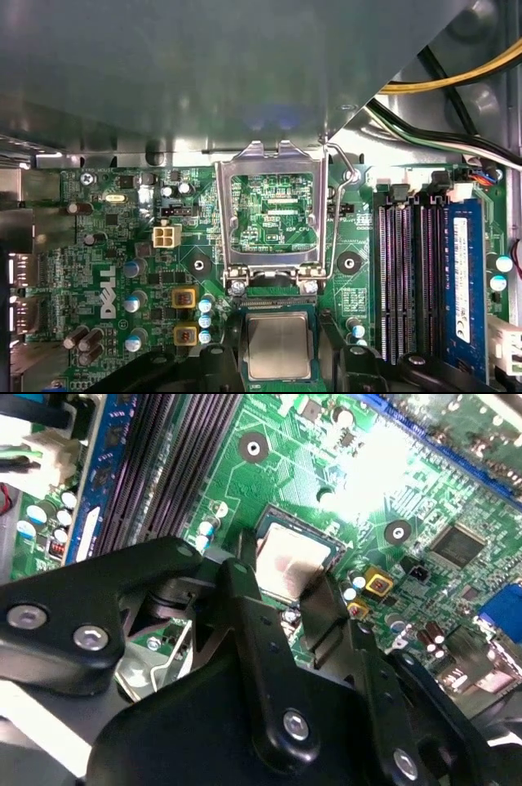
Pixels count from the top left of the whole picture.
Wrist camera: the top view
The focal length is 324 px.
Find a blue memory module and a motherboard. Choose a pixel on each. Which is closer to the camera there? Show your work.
Blue memory module: pixel (461, 346), depth ≈ 14.1 cm
Motherboard: pixel (270, 213), depth ≈ 16.2 cm
Depths: 14.1 < 16.2
Answer: blue memory module
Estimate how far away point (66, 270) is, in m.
0.162
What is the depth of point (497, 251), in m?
0.160
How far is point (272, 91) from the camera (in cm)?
8.1
